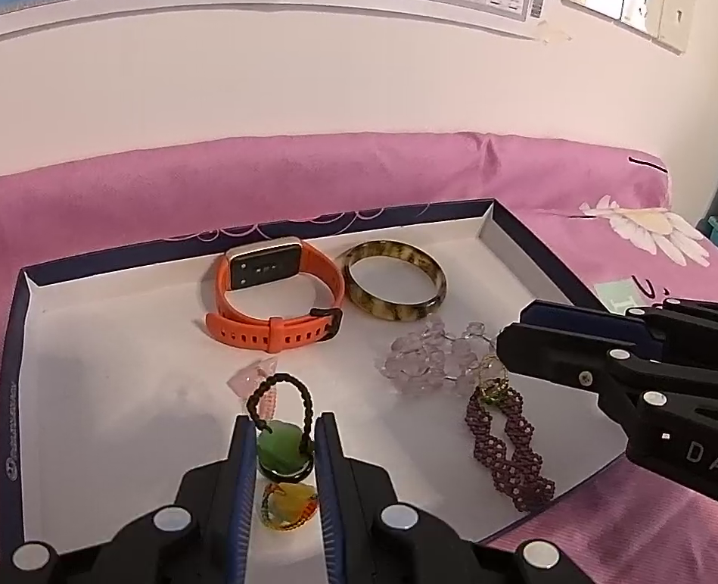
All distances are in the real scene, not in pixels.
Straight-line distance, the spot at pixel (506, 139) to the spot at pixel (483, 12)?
119 millimeters

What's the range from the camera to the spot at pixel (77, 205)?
256 millimeters

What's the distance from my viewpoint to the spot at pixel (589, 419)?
220 millimeters

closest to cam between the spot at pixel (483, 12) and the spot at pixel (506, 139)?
The spot at pixel (483, 12)

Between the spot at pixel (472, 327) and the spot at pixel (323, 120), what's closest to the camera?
The spot at pixel (472, 327)

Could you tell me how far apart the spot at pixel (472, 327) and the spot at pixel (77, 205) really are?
251 millimeters

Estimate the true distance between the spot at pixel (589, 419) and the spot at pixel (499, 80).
284 millimeters

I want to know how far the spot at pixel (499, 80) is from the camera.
363 millimeters

